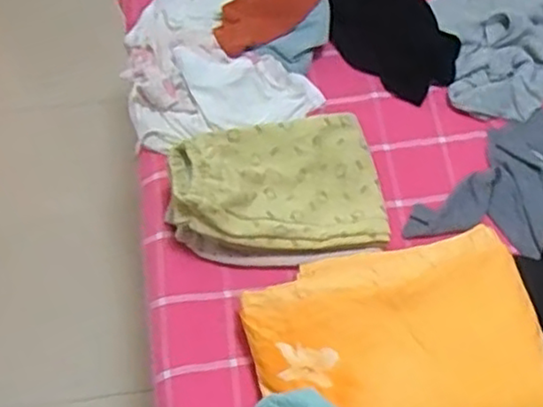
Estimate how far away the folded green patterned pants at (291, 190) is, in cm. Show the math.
Endpoints: (166, 215), (379, 181)
True span ≈ 31.3 cm
Apparent span = sqrt((379 - 166)^2 + (215 - 181)^2) = 216 px
Focal length ≈ 680 px
Depth = focal length * true span / apparent span = 680 * 31.3 / 216 = 98.5 cm
